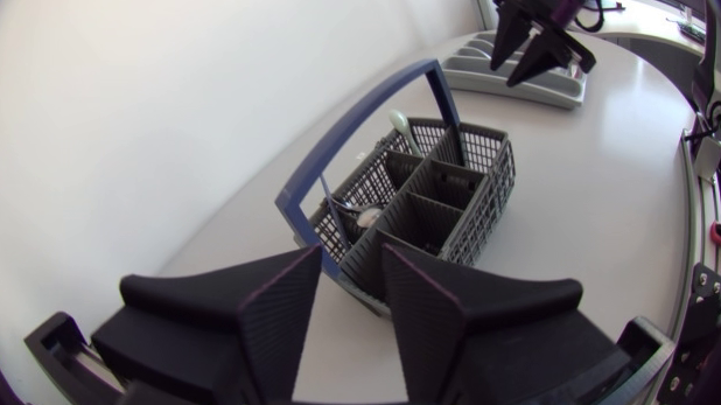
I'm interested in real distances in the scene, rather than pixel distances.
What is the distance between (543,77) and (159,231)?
39.51 inches

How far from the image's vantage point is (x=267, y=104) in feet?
2.11

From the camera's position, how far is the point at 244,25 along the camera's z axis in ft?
1.68

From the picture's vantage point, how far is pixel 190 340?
0.04 metres

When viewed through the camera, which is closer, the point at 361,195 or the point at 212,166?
the point at 361,195

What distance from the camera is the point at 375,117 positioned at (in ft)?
2.04

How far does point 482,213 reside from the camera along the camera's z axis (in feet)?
0.76

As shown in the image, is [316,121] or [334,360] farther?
[316,121]

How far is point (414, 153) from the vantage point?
34.8cm

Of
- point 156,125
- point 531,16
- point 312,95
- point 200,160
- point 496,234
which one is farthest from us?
point 312,95

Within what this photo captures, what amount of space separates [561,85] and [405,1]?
2.270 feet

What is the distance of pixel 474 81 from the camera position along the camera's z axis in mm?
493

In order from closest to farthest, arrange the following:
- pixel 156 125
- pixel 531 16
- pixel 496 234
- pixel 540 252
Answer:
pixel 531 16 < pixel 540 252 < pixel 496 234 < pixel 156 125

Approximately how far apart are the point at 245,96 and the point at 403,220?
550 mm

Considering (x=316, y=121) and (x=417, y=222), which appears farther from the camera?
(x=316, y=121)

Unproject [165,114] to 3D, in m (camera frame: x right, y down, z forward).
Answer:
(-0.467, -0.200, 0.480)

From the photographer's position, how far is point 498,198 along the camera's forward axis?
259 mm

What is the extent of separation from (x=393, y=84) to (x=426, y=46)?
0.93 m

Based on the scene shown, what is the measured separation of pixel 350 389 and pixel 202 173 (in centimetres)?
60.1

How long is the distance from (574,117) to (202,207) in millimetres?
886

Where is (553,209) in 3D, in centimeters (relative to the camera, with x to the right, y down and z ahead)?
(25.8, 1.5, 28.5)

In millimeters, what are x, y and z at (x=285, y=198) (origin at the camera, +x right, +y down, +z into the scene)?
(-51, -2, 175)

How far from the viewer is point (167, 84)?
0.46m
